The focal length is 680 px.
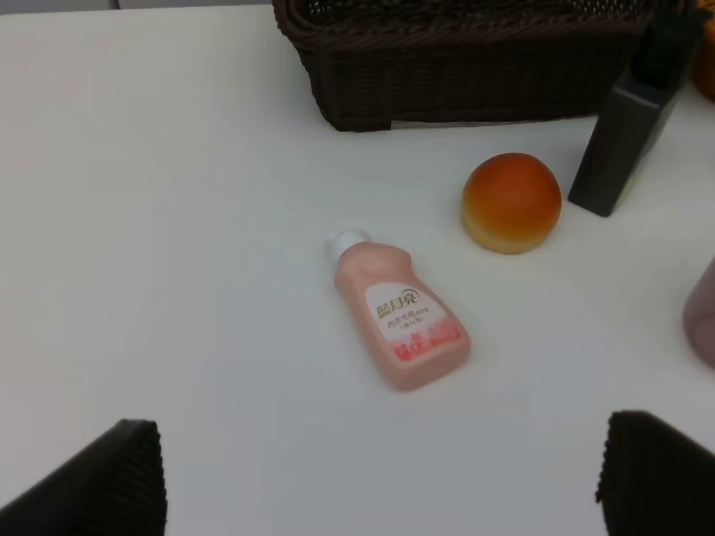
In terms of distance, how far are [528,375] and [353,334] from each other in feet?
0.369

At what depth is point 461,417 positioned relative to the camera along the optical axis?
1.335ft

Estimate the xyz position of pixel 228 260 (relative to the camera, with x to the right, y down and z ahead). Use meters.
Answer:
(-0.087, -0.004, 0.472)

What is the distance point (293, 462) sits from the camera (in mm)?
390

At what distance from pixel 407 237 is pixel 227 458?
196 mm

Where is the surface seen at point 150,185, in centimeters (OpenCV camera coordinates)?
(-15.2, -6.0, 51.1)

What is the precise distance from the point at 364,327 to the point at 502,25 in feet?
0.743

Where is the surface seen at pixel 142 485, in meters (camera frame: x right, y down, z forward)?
(-0.031, 0.032, 0.101)

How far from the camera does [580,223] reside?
0.494 meters

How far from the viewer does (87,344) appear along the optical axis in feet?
1.424

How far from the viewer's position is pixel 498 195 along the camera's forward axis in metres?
0.451

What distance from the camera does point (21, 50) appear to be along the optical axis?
0.598 meters

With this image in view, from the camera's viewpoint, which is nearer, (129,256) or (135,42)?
(129,256)

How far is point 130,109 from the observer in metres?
0.556

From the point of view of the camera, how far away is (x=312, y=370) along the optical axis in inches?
16.72

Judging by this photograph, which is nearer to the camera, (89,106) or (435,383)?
(435,383)

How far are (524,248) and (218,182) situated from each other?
0.230 m

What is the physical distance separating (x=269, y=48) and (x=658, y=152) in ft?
1.103

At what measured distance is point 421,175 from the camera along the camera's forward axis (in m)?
0.520

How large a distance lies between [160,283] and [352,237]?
134mm
